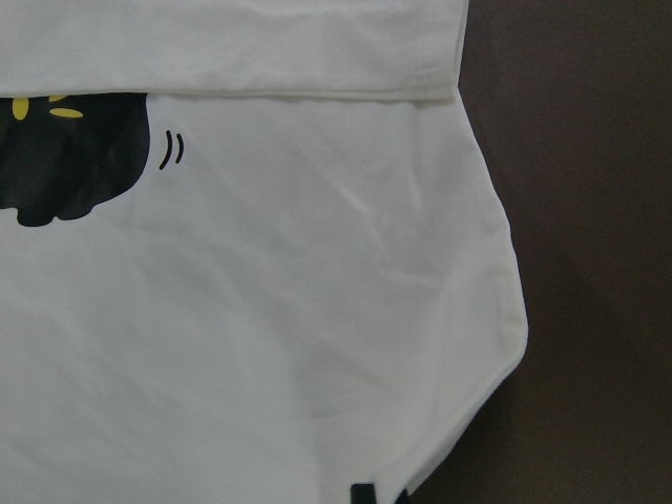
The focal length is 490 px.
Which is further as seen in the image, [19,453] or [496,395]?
[19,453]

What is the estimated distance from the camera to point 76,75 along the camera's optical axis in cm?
27.6

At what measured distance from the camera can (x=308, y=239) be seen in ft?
0.80

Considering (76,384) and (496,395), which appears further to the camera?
(76,384)

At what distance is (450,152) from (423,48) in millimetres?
55

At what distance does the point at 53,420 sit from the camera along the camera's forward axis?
25.4 cm

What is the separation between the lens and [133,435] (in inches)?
9.66

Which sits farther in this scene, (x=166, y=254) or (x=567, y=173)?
(x=166, y=254)

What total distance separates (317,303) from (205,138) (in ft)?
0.35

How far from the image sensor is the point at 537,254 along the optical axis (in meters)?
0.23

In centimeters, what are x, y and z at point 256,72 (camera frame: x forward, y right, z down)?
(25.5, -4.2, -9.3)

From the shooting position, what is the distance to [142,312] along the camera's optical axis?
0.836 ft

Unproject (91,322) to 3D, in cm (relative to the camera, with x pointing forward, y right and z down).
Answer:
(25.9, -13.1, 3.9)

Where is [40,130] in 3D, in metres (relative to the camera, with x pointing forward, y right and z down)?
(0.279, -0.171, -0.069)

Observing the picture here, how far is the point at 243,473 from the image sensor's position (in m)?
0.23

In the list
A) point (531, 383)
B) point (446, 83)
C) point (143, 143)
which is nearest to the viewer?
point (531, 383)

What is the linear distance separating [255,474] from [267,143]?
0.538 feet

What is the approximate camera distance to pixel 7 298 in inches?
10.66

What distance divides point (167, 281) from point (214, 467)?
96mm

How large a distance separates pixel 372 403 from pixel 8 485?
198 mm

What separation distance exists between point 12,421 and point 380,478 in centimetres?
20.0

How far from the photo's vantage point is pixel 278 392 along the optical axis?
23.7cm

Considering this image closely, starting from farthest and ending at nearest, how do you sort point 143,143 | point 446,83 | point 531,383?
point 143,143 > point 446,83 > point 531,383
